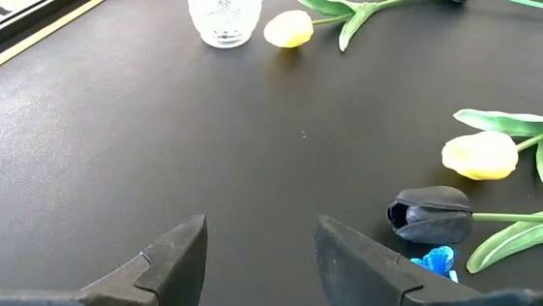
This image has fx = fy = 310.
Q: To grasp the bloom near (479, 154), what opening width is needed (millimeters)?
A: 30 mm.
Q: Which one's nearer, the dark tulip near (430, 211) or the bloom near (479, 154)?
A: The dark tulip.
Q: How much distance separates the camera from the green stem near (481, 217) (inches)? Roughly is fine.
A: 8 in.
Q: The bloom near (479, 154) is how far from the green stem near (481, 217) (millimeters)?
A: 40 mm.
